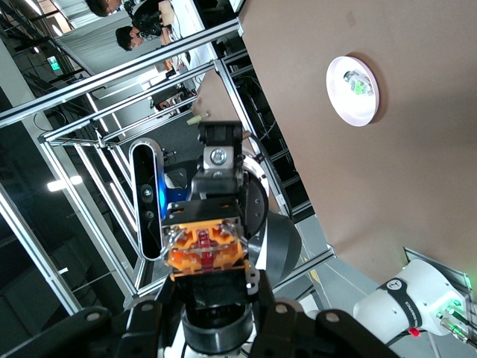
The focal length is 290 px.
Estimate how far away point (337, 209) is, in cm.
116.5
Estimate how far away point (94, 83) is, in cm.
114.4
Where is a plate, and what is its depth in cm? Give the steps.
Pixel: (356, 110)
Opposite edges: (341, 56), (364, 124)
Size in pixels = sqrt((364 - 341)^2 + (124 - 56)^2) = 72 px
Actual size ≈ 17.9 cm
Distance = focal length * actual size / size in pixels = 290 * 17.9 / 72 = 72.1 cm
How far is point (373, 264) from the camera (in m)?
1.090
